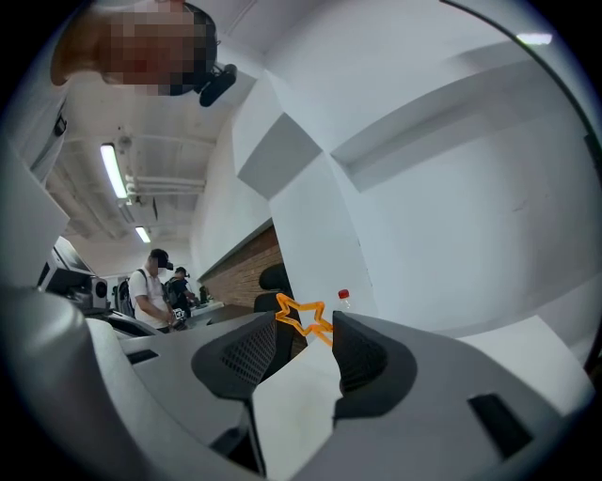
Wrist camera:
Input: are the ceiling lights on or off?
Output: on
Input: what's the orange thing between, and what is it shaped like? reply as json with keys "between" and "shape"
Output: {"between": "the two black gripper fingers", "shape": "star"}
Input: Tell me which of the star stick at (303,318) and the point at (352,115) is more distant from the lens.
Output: the star stick at (303,318)
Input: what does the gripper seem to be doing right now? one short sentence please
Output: it seems to be picking up or holding an orange star-shaped outline between its fingers.
